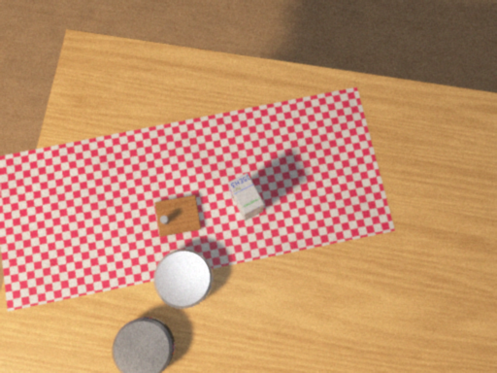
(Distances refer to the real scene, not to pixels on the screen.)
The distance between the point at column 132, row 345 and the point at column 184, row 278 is 11.7 centimeters.
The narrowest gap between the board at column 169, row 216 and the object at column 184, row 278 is 2.7 centimeters.
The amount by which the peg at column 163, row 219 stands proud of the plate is 2.1 centimeters.
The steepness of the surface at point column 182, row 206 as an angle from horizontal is 0 degrees.
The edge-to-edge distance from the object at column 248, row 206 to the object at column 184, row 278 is 8.2 centimeters.
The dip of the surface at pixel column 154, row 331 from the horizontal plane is 1 degree.
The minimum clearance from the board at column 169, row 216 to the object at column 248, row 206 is 5.3 centimeters.
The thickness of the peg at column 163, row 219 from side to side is 1.1 centimeters.
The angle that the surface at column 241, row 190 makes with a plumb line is 89 degrees.
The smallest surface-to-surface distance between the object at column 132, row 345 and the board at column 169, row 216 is 11.9 centimeters.
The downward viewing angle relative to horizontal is 79 degrees.
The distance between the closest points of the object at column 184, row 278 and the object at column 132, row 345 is 2.7 centimeters.
